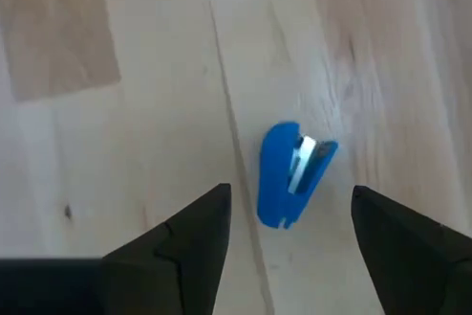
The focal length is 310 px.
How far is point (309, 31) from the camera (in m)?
0.129
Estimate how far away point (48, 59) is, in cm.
13.2
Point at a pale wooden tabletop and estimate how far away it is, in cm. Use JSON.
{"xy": [100, 114], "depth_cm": 13.1}
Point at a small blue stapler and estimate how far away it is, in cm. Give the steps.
Pixel: (286, 186)
Opposite edges: (261, 222), (304, 135)
Apparent span = sqrt((304 - 261)^2 + (222 - 135)^2) = 97 px
Actual span: about 3.6 cm
Depth = focal length * actual span / apparent span = 310 * 3.6 / 97 = 11.5 cm
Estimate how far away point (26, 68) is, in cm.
13.2
